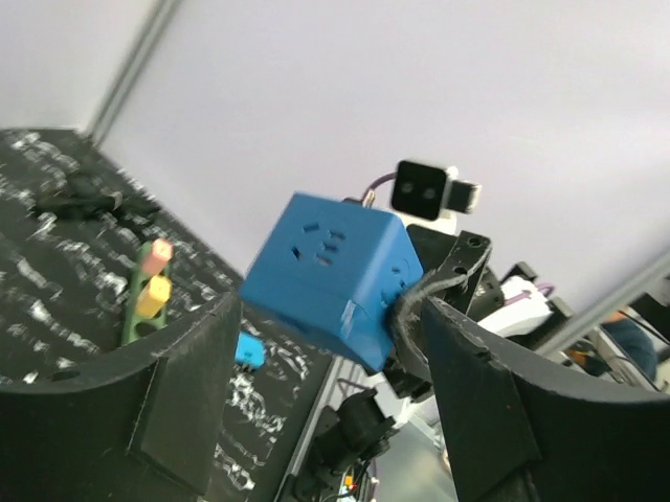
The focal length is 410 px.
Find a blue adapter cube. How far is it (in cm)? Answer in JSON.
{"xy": [336, 261], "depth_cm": 16.7}
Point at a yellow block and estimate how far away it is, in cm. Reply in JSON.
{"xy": [157, 292], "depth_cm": 57.1}
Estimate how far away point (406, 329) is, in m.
0.183
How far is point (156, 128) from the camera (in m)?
0.878
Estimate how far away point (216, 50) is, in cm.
80.7
